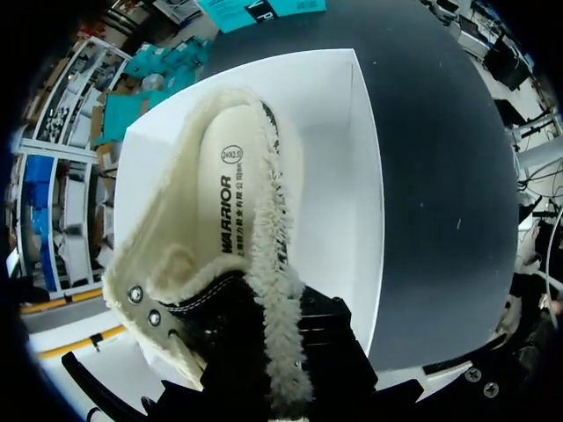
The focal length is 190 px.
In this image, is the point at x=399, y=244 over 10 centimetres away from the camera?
Yes
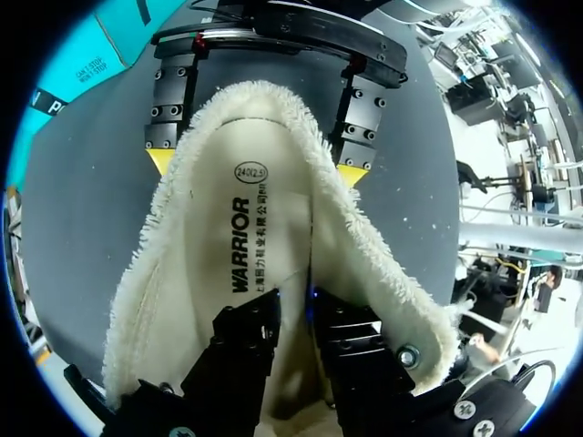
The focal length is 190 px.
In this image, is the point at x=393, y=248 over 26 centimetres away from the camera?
No
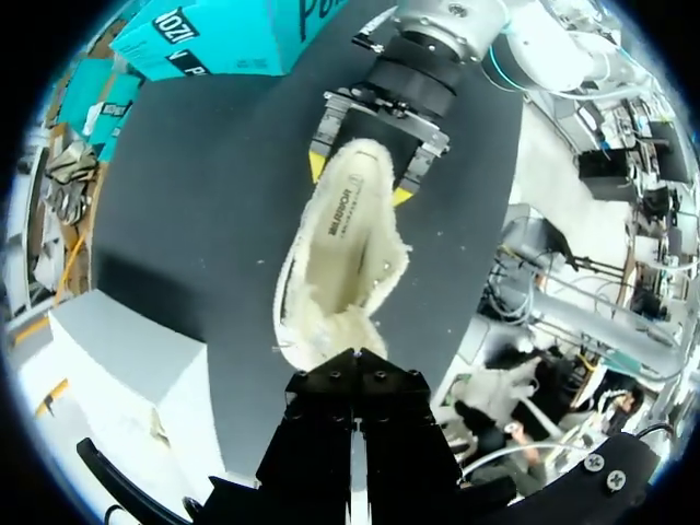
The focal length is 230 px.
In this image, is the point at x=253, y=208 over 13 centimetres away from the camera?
Yes
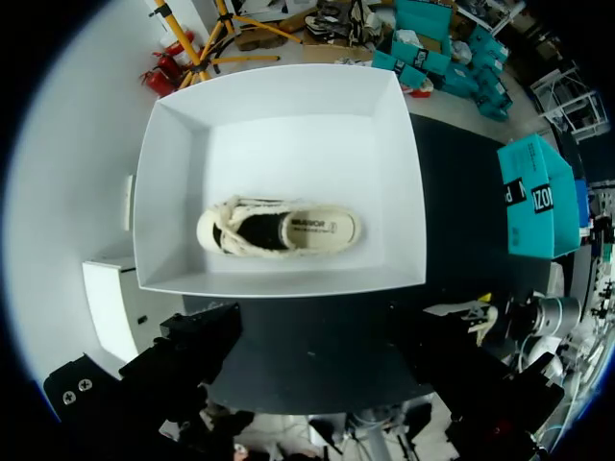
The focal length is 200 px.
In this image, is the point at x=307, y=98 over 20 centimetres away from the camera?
Yes
